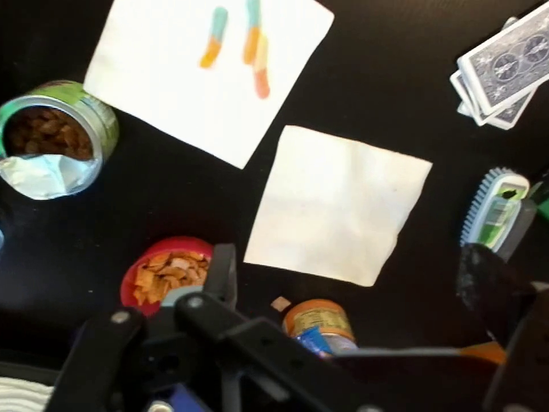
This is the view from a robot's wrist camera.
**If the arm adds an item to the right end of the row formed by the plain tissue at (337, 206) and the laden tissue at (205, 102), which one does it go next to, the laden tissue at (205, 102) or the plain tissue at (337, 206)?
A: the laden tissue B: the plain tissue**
B

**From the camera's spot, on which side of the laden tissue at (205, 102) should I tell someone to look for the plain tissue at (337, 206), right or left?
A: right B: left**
A

